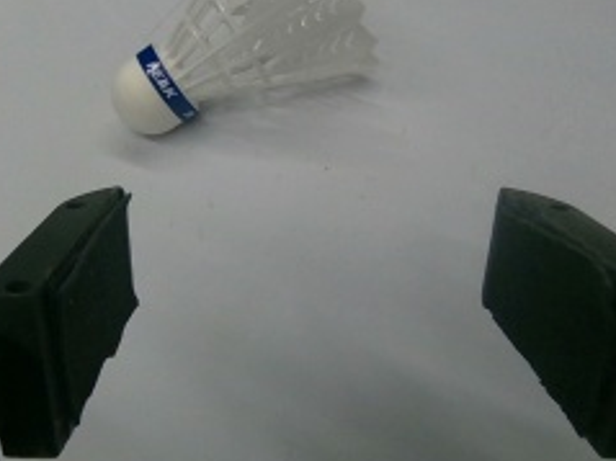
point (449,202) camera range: 15.5 cm
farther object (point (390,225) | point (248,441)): point (390,225)
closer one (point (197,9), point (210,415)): point (210,415)
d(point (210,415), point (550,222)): 8.4 cm
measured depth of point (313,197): 16.1 cm
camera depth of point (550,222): 8.7 cm
